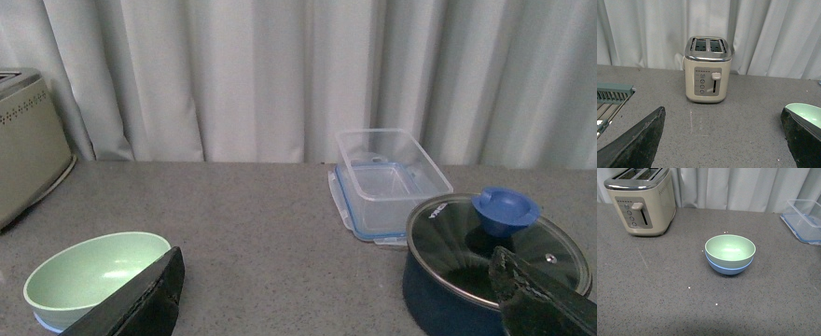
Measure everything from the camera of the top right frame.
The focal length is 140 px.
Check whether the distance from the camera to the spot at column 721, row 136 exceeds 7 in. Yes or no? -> Yes.
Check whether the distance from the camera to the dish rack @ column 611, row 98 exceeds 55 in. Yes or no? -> No.
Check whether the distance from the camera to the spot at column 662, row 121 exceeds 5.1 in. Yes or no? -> No.
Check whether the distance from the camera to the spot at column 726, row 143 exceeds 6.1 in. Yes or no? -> Yes.
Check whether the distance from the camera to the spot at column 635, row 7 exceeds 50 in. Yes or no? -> No.
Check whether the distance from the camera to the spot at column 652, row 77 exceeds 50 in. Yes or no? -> No.
